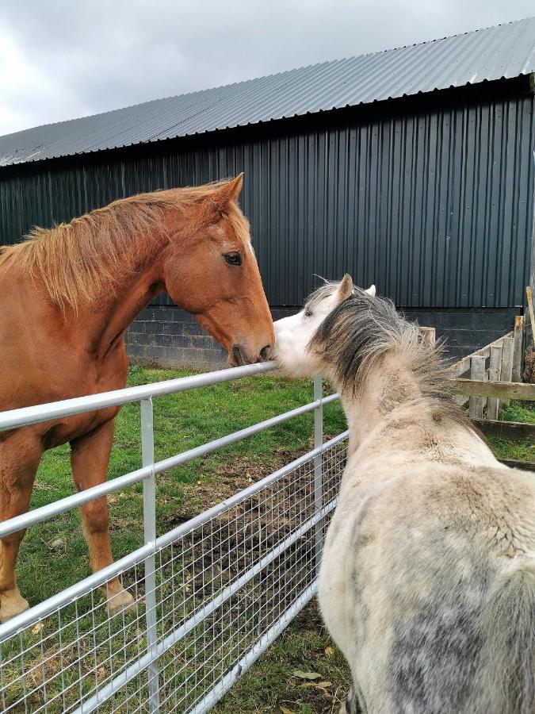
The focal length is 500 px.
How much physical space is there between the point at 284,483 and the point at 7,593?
2417mm

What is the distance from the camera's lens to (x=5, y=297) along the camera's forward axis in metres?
2.56

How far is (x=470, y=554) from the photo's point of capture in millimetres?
1095

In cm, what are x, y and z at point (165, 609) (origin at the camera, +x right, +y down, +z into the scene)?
(-58, 143, 280)

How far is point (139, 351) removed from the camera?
10789 millimetres

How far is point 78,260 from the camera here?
256 cm

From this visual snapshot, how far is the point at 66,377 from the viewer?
2.50 m

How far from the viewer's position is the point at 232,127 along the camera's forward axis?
9.20 m

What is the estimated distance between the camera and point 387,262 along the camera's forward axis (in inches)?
328

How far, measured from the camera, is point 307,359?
238cm

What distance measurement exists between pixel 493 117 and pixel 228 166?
474 centimetres

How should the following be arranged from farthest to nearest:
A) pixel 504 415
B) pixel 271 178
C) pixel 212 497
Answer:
pixel 271 178 → pixel 504 415 → pixel 212 497

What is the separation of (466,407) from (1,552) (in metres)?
4.64

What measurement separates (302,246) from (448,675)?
8.43 metres

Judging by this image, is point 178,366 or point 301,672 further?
point 178,366

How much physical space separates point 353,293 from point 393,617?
1486 mm

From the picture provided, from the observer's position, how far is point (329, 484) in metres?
4.09

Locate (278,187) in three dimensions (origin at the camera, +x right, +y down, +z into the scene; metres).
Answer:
(0.20, -3.12, 9.16)

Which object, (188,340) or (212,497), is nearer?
(212,497)

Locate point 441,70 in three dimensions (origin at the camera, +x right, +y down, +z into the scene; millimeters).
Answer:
(2961, -4866, 8430)

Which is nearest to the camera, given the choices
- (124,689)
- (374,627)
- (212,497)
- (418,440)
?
(374,627)

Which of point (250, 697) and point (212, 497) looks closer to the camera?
point (250, 697)

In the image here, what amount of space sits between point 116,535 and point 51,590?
0.68m
